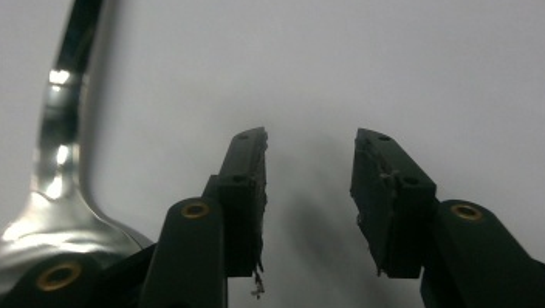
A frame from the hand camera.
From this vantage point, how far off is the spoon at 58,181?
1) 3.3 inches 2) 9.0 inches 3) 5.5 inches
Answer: 3) 5.5 inches
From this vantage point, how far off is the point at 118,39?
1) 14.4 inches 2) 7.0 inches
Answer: 2) 7.0 inches
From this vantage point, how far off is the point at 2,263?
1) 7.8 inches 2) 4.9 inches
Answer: 2) 4.9 inches
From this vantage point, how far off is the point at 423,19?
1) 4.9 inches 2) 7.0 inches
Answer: 2) 7.0 inches
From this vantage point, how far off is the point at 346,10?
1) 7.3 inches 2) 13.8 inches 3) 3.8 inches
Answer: 1) 7.3 inches
